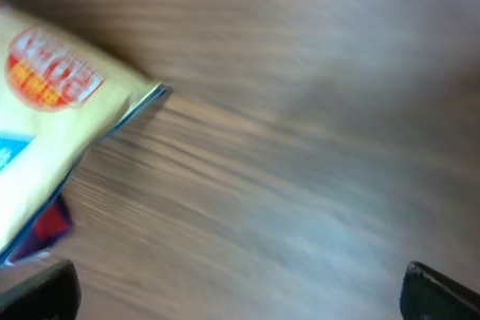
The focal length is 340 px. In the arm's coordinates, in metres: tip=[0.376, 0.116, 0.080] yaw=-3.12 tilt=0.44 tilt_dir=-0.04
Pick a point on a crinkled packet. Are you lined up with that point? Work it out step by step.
Crinkled packet: pixel (16, 93)
Going straight down, the gripper lands at: (315, 164)
Offset right in the image ≈ -0.139 m
Offset up in the image ≈ 0.031 m
Image right, in the arm's axes = (cos(yaw), sin(yaw)) = (cos(-3.12), sin(-3.12)) = (-1.000, -0.022)
Image up, in the arm's axes = (-sin(yaw), cos(yaw)) = (0.022, -1.000)
Move = offset right · image right + offset up · image up = -0.139 · (-1.000, -0.022) + 0.031 · (0.022, -1.000) = (0.140, -0.028) m
New position = tip + move = (0.376, 0.116) + (0.140, -0.028) = (0.516, 0.088) m
Distance to move = √(0.140² + (-0.028)²) = 0.143 m
Lined up (within 0.02 m)? 0.143 ≥ 0.02, so no
